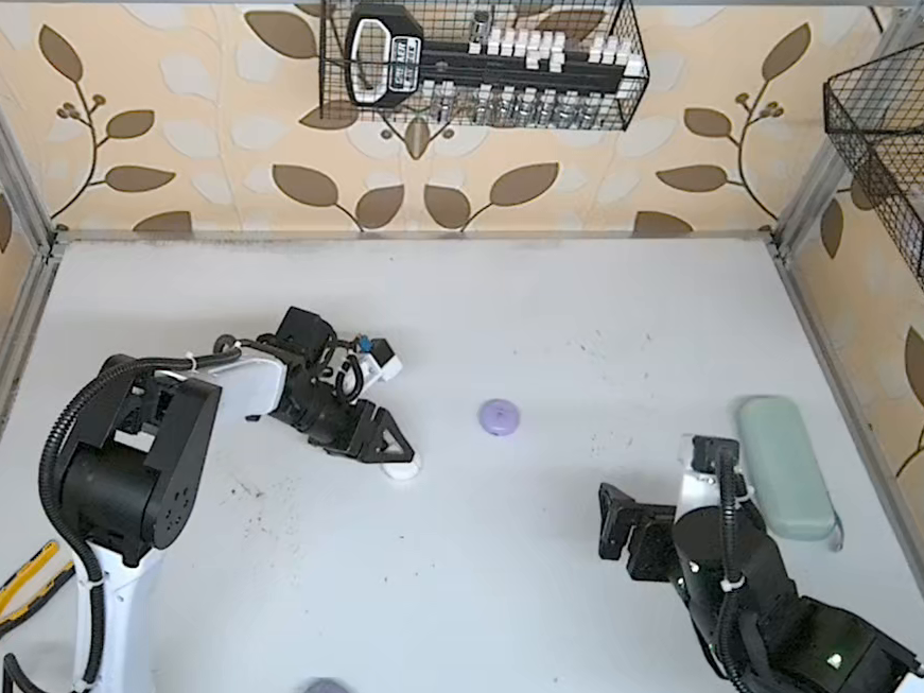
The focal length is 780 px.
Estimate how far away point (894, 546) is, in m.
0.908
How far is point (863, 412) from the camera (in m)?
1.081
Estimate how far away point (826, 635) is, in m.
0.562
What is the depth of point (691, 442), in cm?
69.2
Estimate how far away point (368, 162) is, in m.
1.155
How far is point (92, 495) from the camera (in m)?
0.562
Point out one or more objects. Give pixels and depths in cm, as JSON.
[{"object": "purple earbud charging case", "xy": [499, 417], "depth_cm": 100.0}]
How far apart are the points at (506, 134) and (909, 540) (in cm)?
73.6
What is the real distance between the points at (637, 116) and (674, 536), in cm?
48.9
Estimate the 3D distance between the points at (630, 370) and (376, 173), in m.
0.464
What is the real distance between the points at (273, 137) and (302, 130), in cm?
4.7
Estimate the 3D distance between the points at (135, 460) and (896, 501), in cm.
95.2
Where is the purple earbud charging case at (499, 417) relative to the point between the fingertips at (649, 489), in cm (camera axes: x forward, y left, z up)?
20.9, 11.7, 4.6
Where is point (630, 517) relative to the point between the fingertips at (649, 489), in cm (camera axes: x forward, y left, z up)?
-8.5, 4.8, -0.6
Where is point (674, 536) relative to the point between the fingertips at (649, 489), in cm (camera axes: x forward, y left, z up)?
-19.1, 5.1, 0.7
